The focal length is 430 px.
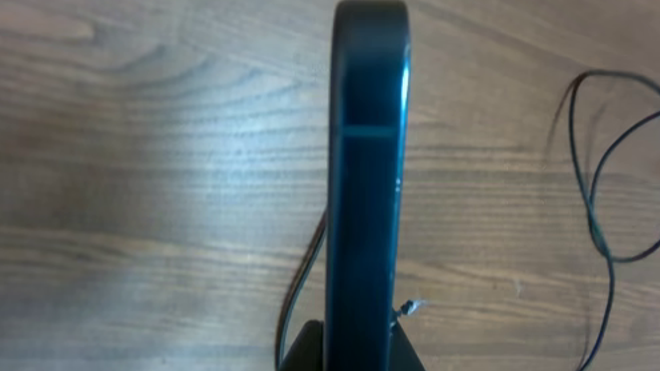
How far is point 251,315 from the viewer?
31.0 cm

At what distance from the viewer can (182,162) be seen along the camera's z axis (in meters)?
0.28

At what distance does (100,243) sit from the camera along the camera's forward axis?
266 mm

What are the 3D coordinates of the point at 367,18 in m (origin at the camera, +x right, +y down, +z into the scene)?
(0.005, -0.022, 0.057)

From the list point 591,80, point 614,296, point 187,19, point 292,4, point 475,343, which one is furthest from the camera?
point 614,296

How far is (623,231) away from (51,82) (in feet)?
1.83

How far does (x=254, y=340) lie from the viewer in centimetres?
31.2

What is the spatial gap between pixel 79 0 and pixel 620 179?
52.9 centimetres

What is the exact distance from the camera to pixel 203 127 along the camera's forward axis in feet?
0.94

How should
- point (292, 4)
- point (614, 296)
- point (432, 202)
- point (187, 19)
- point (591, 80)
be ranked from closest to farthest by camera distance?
point (187, 19)
point (292, 4)
point (432, 202)
point (591, 80)
point (614, 296)

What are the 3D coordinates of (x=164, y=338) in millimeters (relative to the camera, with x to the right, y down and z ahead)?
(-109, 101, 286)

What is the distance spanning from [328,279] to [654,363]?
65.4 centimetres

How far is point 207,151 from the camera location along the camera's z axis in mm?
288

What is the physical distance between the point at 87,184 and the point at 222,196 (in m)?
0.08

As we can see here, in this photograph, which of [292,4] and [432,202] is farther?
[432,202]

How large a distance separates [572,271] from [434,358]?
0.19 metres

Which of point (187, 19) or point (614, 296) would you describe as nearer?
point (187, 19)

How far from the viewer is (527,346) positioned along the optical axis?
0.43 m

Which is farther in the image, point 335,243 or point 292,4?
point 292,4

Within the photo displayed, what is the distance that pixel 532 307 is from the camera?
16.98 inches

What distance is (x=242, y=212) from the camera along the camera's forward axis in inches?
11.86

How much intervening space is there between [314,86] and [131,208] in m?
0.15

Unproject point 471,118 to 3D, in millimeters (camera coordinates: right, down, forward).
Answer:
(124, -59, 379)
